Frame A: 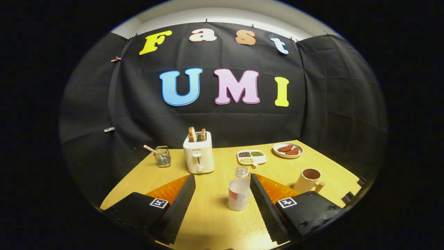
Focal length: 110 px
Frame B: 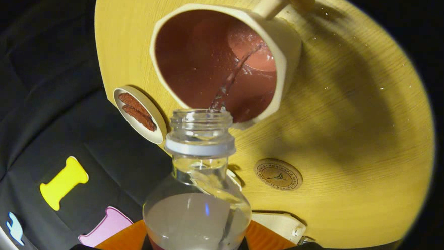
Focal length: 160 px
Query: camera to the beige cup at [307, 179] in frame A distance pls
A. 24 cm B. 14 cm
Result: A.
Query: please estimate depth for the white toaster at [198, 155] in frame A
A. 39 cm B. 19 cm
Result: A.
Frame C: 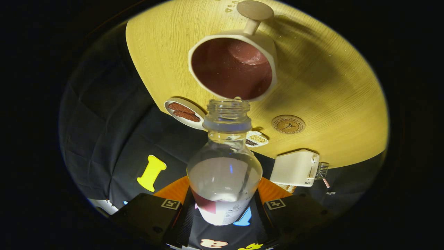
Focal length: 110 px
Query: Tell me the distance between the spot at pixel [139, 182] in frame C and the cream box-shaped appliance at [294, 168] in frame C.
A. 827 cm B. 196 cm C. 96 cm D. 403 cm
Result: C.
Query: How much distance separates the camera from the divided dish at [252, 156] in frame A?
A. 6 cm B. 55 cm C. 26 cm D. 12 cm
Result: B.
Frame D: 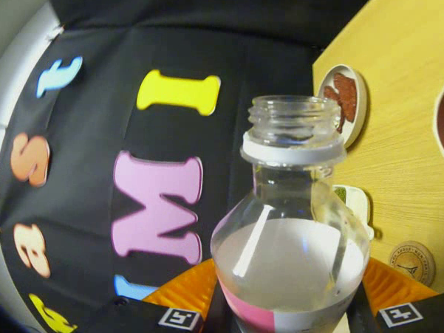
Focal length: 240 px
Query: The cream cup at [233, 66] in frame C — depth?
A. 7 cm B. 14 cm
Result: B.
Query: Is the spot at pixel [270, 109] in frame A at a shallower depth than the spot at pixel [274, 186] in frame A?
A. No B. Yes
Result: A.
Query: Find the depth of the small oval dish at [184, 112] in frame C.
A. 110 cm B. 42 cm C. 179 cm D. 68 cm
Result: B.
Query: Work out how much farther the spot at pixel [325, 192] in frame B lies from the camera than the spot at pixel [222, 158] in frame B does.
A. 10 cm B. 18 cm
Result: B.
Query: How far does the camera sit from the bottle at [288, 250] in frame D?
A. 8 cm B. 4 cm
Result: A.
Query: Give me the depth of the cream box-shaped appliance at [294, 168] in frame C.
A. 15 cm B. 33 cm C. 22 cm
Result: B.
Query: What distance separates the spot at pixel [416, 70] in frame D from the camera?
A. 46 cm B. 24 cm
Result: B.
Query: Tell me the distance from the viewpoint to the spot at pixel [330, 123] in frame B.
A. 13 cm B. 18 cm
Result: B.
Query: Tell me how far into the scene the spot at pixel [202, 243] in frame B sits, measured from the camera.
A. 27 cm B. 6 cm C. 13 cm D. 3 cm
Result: B.
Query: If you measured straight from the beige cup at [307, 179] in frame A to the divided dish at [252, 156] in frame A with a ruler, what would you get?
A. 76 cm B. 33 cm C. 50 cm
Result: B.
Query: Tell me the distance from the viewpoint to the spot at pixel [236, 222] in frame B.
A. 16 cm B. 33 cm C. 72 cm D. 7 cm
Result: D.
